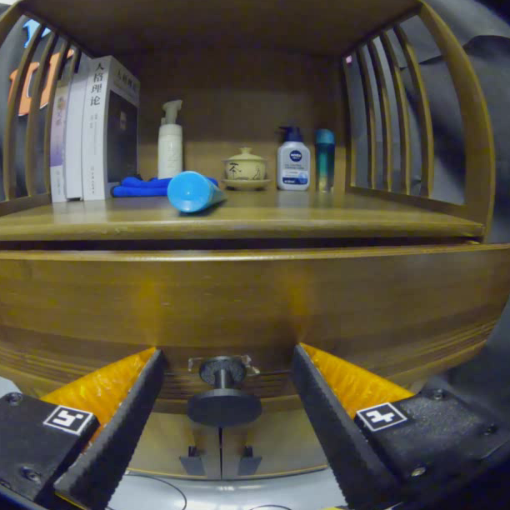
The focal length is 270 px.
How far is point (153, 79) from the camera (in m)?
0.423
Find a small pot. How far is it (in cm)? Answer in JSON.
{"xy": [244, 165], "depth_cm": 42.7}
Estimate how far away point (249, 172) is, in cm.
43.0
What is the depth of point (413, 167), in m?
0.298
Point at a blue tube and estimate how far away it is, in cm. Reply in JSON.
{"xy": [192, 192], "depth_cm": 17.0}
